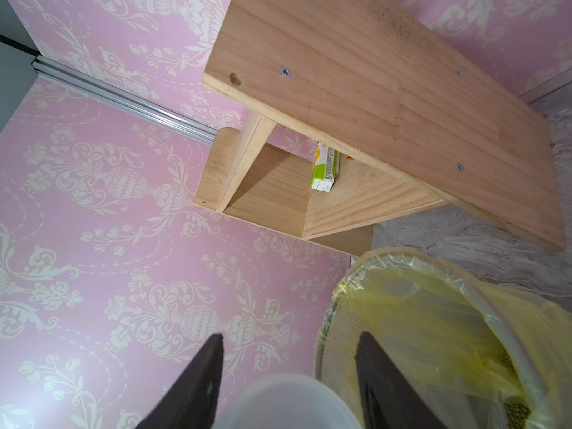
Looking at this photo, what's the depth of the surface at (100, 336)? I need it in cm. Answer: ~55.8 centimetres.
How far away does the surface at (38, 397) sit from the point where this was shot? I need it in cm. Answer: ~50.0 centimetres.
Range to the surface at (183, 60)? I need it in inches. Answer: ~20.9 inches.
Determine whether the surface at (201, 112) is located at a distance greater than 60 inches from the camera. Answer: No.
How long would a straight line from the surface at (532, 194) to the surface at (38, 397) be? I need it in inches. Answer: ~36.7 inches.
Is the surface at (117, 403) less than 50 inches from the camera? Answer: Yes.
